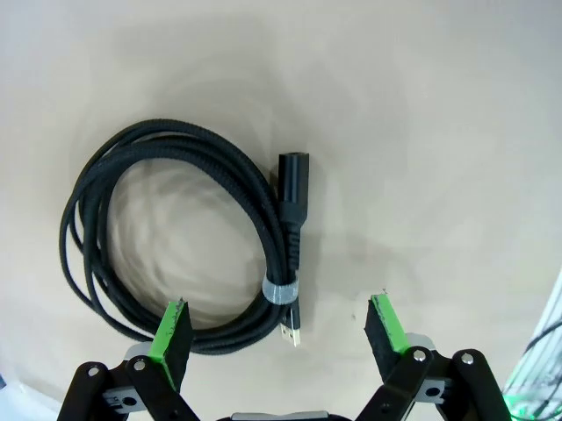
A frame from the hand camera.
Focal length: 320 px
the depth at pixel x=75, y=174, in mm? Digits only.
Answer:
167
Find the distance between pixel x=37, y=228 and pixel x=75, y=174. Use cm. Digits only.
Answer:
6.5
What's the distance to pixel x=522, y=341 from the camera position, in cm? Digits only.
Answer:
17.0
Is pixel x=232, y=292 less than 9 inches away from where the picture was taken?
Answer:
yes
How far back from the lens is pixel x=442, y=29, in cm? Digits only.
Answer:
12.0
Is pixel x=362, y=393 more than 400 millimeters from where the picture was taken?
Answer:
no
